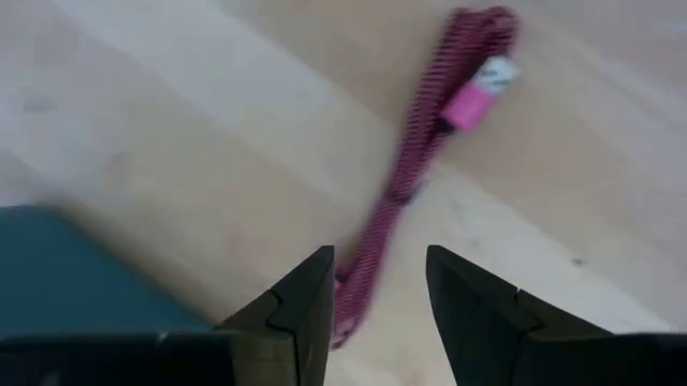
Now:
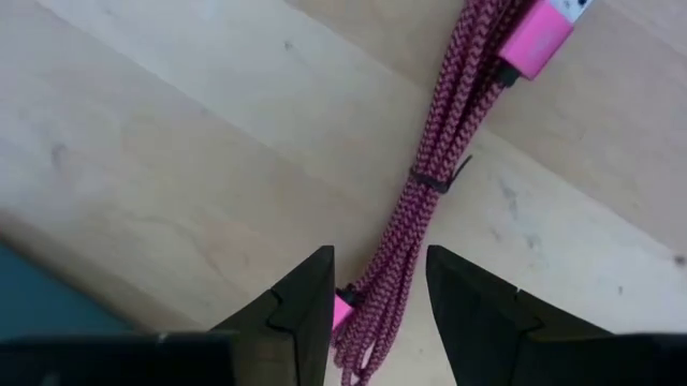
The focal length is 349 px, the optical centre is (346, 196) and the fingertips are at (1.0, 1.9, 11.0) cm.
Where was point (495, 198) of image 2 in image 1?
[447, 210]
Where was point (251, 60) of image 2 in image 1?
[272, 101]
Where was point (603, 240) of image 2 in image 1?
[524, 245]
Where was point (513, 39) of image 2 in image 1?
[450, 105]
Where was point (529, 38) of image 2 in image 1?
[463, 105]
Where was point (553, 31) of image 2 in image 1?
[481, 101]
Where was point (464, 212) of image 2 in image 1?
[425, 219]
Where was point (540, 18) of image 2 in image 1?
[470, 93]
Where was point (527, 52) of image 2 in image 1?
[462, 114]
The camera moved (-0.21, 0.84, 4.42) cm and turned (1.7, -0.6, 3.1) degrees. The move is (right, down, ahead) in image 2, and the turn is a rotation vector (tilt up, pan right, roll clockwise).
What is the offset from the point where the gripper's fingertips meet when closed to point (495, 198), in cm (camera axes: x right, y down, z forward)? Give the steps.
In image 1: (447, 210)
Lens distortion: small
Without the rotation = (447, 210) rotated by (-1.7, 0.6, -3.1) degrees = (452, 215)
Parallax in x = 452 - 495 = -43 px
Pixels from centre = 452 - 346 = 106 px
Depth = (focal length × move right - pixels from centre × move ahead) / parallax = (349 × (-0.21) - 106 × 4.42) / (-43) = (-73.29 - 468.52) / (-43) = -541.81 / (-43) = 12.6 cm
Right of the camera = (x - centre x) × depth / focal length = (495 - 346) × 12.6 / 349 = 5.4 cm
Down from the camera = (y - centre y) × depth / focal length = (198 - 196) × 12.6 / 349 = 0.1 cm
From the fingertips = (right, down, depth) - fingertips = (5.4, 0.1, 12.6) - (1.0, 1.9, 11.0) = (4.4, -1.8, 1.6) cm
Would closing now pinch that exact spot? no
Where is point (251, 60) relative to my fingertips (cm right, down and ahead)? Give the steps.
In image 1: (272, 101)
Lens distortion: small
Without the rotation = (272, 101) rotated by (-1.7, 0.6, -3.1) degrees = (272, 116)
Parallax in y = 116 - 60 = 56 px
Pixels from centre = 116 - 196 = -80 px
Depth = (focal length × move down - pixels from centre × move ahead) / parallax = (349 × 0.84 - (-80) × 4.42) / 56 = (293.16 - (-353.6)) / 56 = 646.76 / 56 = 11.5 cm
Right of the camera = (x - centre x) × depth / focal length = (251 - 346) × 11.5 / 349 = -3.1 cm
Down from the camera = (y - centre y) × depth / focal length = (60 - 196) × 11.5 / 349 = -4.5 cm
From the fingertips = (right, down, depth) - fingertips = (-3.1, -4.5, 11.5) - (1.0, 1.9, 11.0) = (-4.1, -6.4, 0.5) cm
Would closing now pinch that exact spot? no
